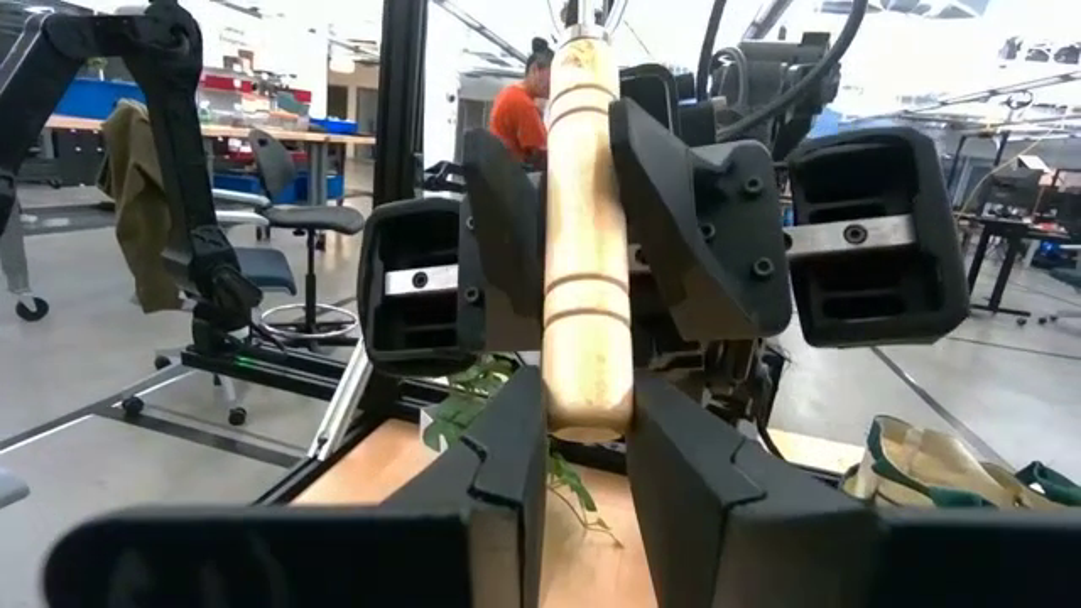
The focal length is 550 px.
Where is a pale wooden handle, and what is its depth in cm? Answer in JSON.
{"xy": [581, 254], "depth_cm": 10.5}
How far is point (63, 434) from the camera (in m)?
1.869
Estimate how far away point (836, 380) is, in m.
3.069
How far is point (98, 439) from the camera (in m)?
1.859
